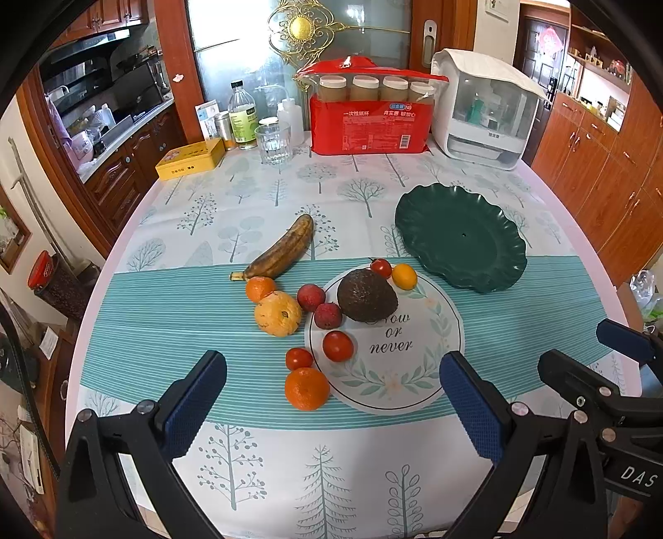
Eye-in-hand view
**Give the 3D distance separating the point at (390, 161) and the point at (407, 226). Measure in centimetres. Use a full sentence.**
The point at (407, 226) lies at a distance from the point at (390, 161) of about 25.2 centimetres.

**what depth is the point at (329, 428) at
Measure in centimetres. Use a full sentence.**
The z-distance from the camera to the point at (329, 428) is 24.1 centimetres.

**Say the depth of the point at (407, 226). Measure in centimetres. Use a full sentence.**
From the viewpoint of this photo, the point at (407, 226) is 38.0 centimetres away.

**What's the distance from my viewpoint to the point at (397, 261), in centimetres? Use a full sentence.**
The camera is separated from the point at (397, 261) by 36.7 centimetres.

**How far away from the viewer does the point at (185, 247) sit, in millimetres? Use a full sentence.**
Looking through the camera, the point at (185, 247) is about 399 millimetres away.

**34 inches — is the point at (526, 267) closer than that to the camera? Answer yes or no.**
yes

